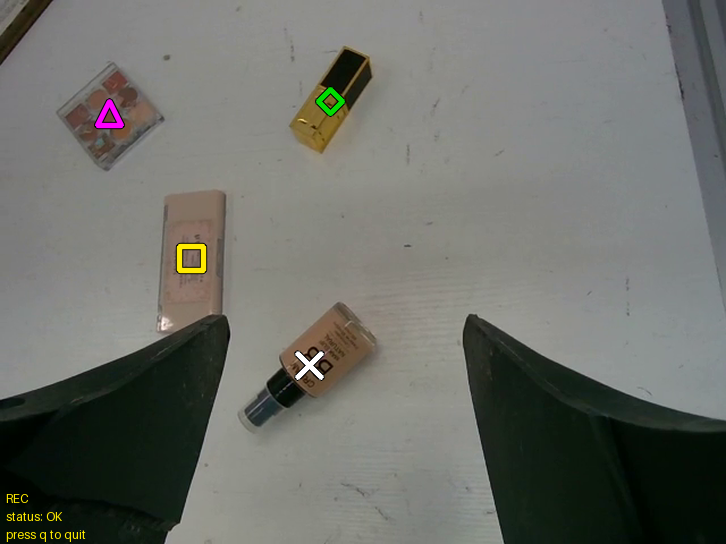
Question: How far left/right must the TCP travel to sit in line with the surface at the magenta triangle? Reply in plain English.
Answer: Approximately 20.6 cm left.

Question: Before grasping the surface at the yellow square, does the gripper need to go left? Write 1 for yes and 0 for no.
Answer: 1

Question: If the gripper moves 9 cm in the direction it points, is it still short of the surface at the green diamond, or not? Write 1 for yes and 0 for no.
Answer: 1

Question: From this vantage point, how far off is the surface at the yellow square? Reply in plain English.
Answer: Maybe 32.0 cm.

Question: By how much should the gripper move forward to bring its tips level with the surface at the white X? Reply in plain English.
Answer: About 4.6 cm along the axis.

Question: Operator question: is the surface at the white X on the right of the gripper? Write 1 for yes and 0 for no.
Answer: 0

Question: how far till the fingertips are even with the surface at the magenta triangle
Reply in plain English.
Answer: The surface at the magenta triangle is 25.4 cm ahead.

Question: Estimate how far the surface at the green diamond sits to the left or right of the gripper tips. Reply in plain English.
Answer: Just about 1.9 cm left.

